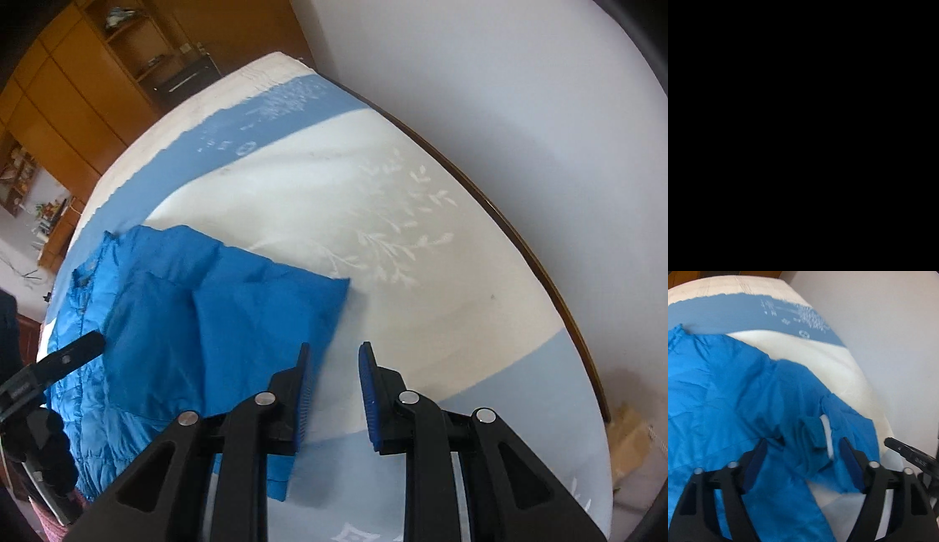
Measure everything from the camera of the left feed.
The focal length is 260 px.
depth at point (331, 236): 8.0 inches.
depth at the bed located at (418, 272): 6.8 inches.
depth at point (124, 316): 7.0 inches.
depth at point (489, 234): 6.6 inches.
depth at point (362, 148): 9.6 inches.
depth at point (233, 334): 6.9 inches.
